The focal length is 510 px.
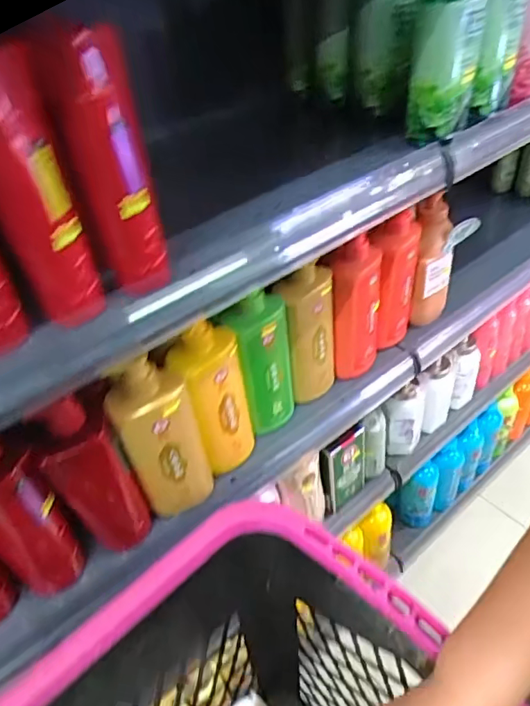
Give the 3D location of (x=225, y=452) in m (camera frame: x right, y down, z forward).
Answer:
(-0.053, 0.132, 0.675)

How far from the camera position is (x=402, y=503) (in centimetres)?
119.6

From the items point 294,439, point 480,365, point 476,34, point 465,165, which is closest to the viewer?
point 476,34

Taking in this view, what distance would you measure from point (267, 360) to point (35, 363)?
299 mm

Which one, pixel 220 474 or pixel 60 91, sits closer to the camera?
pixel 60 91

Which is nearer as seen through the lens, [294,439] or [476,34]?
[476,34]

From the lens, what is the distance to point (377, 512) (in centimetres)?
108.8

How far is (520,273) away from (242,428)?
0.682m

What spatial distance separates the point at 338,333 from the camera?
0.760m

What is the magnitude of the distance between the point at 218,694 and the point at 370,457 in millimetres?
501

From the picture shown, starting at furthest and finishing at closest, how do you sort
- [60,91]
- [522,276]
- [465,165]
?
[522,276], [465,165], [60,91]

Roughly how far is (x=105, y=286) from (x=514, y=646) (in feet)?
1.364

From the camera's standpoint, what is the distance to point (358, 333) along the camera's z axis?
2.532 ft

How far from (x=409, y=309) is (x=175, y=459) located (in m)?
0.456

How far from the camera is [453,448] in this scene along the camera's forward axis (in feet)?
3.981

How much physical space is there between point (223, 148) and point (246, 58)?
10.85 inches

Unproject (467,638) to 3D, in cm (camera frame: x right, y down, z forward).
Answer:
(14.9, 20.9, 37.2)

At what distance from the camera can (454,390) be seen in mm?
1126

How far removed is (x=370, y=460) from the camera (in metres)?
1.013

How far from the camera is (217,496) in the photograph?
683 millimetres

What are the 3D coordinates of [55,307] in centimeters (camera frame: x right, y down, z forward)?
(-17.3, -3.8, 41.9)

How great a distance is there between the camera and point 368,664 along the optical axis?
54.4cm

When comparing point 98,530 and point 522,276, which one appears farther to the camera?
point 522,276
